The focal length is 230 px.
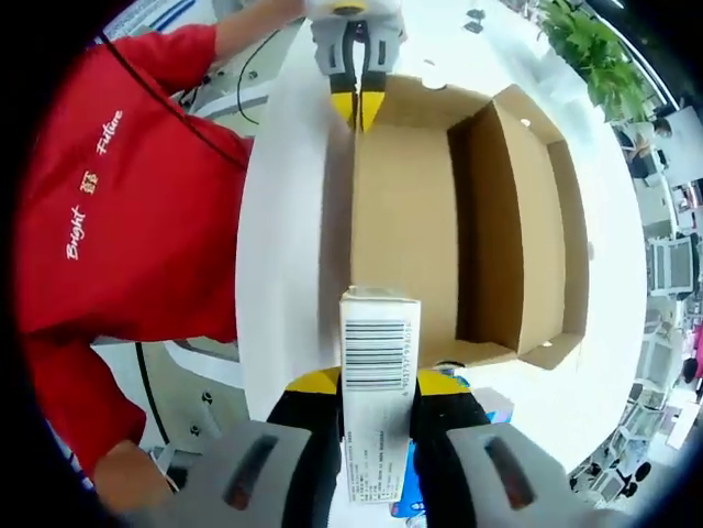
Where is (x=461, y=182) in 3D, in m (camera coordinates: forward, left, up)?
(0.278, -0.123, 0.115)

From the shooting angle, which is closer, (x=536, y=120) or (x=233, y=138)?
(x=536, y=120)

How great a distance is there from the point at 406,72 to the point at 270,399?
414 millimetres

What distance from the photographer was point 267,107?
0.851ft

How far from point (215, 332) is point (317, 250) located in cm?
22.7

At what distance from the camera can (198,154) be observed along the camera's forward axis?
0.205 metres

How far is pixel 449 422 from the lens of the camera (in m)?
0.061

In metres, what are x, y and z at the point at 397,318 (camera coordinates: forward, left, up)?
(0.080, -0.010, -0.018)

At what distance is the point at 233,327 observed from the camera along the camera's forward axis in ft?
1.065

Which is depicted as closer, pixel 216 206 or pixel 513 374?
pixel 216 206

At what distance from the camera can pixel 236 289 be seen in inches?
9.50

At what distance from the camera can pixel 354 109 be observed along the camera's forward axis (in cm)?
19.1

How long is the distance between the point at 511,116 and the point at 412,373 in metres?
0.316

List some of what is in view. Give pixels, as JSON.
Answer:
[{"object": "leafy green plant", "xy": [599, 50]}]

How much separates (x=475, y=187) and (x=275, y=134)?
10.84 inches

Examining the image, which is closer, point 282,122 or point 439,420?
point 439,420

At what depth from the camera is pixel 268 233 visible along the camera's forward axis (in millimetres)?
250

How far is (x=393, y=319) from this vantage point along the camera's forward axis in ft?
0.263
